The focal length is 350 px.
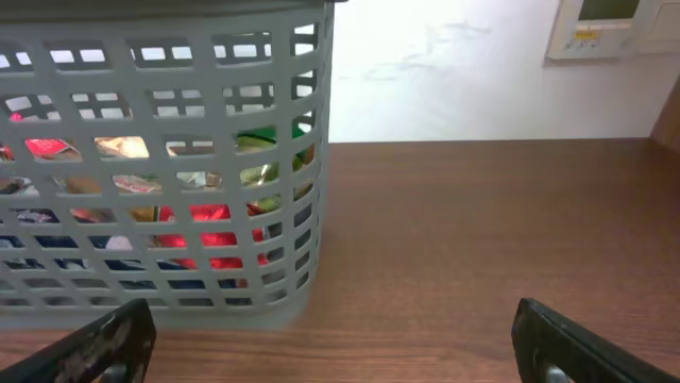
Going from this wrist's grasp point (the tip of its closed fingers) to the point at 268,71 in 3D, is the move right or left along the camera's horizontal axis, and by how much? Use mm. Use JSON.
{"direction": "left", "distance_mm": 33}

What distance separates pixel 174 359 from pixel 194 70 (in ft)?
0.77

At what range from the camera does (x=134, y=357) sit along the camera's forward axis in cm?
7.7

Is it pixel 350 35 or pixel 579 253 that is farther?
pixel 350 35

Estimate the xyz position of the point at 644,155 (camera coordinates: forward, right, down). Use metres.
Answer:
(0.558, 0.503, -0.056)

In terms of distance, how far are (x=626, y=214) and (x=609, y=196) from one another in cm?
4.2

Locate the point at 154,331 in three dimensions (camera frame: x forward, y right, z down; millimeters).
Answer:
(86, -46, 35)

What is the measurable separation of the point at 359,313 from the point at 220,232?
5.94 inches

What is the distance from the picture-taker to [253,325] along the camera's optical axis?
0.29 m

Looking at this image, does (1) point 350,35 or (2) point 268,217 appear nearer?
(2) point 268,217

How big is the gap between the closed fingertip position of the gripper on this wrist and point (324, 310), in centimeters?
23.1

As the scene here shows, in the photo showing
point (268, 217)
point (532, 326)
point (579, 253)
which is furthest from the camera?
point (579, 253)

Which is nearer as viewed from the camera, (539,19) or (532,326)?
(532,326)

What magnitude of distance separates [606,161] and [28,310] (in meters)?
0.75

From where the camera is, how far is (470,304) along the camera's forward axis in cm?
31.4

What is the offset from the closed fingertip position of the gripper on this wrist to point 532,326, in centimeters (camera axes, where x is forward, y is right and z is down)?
(-1.2, 4.7, -0.2)

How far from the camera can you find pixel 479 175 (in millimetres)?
516

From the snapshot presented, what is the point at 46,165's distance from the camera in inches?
7.15

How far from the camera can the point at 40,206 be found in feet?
0.66

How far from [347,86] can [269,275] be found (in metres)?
0.40

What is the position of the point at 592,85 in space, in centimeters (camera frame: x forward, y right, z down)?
(56.7, 42.5, -17.4)

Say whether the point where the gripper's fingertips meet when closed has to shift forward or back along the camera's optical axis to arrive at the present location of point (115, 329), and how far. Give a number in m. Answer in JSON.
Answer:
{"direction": "back", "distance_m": 0.021}

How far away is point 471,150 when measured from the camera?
588 mm

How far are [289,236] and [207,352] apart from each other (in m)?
0.13

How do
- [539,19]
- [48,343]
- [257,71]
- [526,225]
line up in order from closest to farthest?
1. [257,71]
2. [48,343]
3. [526,225]
4. [539,19]

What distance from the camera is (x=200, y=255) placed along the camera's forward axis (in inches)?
9.13

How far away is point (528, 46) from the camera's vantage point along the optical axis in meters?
0.54
